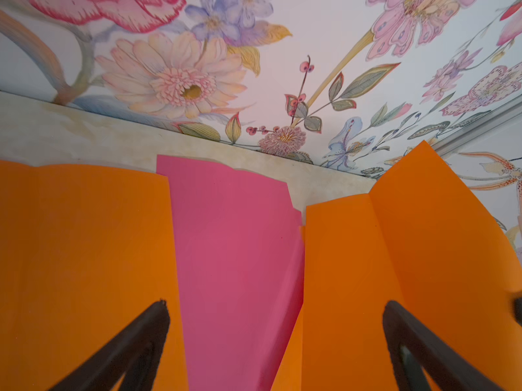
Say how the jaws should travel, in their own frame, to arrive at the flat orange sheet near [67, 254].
164 mm left, 32 mm down and 70 mm forward

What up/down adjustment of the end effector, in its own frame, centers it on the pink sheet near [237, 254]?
96 mm down

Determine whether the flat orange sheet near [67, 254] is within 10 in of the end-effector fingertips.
yes

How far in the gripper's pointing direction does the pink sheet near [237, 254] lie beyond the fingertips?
142 mm

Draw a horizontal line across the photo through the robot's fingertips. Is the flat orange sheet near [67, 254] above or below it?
above

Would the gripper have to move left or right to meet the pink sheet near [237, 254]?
left

